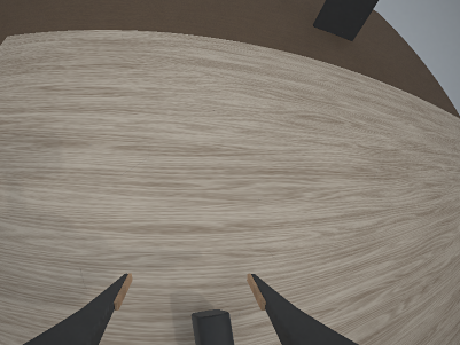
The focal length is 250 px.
Say the move that gets the fingers lined up with the plug at (215,342). I need it in millimeters. A rough figure will do.
right: 15, down: 40
Do you know how far the fingertips are from point (44,233) (millimeters)? A rough figure will do.
124
If the gripper moves 40 mm in the direction it points, is it still short of point (387,225), or not? (yes/no)
yes
Figure out the distance from the fingertips to point (71,292). I need it in millimeters. A rough figure will do.
95
lateral delta fingertips to point (387,225)
I need it in millimeters. A rough figure will do.
right: 240
I want to know how far the plug at (215,342) is from the camera. I need it in millimeters. A rough figure will do.
123
